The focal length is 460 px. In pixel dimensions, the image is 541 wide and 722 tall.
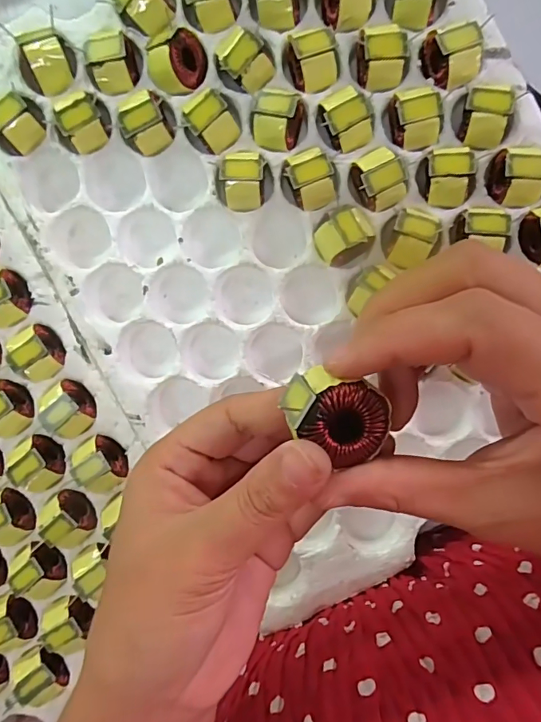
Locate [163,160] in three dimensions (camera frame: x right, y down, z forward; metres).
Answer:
(-0.063, -0.118, 0.272)

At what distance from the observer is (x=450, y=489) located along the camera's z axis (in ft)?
0.467

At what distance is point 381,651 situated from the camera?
20.2 cm

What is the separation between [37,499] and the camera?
0.919 ft

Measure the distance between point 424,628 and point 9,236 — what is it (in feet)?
0.985

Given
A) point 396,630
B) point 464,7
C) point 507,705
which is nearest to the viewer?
point 507,705

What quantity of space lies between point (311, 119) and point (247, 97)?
0.126 ft

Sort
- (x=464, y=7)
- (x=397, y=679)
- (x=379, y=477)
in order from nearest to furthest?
(x=379, y=477)
(x=397, y=679)
(x=464, y=7)

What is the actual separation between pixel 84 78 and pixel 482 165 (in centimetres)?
23.1

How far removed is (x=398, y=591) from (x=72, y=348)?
0.228 meters

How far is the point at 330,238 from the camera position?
254 millimetres

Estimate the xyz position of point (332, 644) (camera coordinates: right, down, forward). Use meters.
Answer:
(0.029, 0.133, 0.216)

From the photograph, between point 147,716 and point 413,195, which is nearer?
point 147,716

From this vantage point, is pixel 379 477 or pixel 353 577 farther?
pixel 353 577

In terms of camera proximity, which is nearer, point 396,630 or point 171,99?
point 396,630

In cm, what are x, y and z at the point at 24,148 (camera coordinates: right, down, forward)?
(-14.1, -12.1, 26.3)

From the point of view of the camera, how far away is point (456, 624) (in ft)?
0.659

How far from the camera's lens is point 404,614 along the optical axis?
219 millimetres

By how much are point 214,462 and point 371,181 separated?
171mm

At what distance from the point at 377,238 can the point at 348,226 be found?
0.023 metres

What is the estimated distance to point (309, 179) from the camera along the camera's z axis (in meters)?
0.249

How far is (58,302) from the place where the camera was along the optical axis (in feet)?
0.885

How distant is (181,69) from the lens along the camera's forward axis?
253 mm
